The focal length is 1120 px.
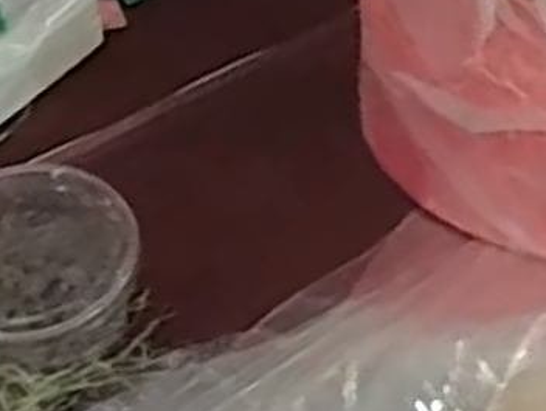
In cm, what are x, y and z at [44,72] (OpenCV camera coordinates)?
(-15.1, -8.8, 74.0)

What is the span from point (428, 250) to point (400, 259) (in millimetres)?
19

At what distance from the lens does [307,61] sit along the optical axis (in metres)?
0.759

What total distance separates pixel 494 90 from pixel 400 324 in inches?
5.54

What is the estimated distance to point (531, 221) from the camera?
640 mm

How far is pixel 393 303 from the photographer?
62.1 cm

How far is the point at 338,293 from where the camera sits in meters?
0.644

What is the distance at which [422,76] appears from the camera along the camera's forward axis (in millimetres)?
606

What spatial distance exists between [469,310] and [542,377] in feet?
0.253

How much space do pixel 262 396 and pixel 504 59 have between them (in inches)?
8.23

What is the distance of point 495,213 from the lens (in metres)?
0.644

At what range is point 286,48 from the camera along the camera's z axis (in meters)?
0.762

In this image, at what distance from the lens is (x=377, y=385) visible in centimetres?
58.0

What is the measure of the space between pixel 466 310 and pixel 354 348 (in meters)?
0.074

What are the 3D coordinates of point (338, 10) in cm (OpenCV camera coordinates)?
(4.7, -13.9, 78.9)

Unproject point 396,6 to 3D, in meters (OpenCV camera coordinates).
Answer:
(0.070, -0.113, 0.629)

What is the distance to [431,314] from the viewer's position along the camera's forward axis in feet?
2.021
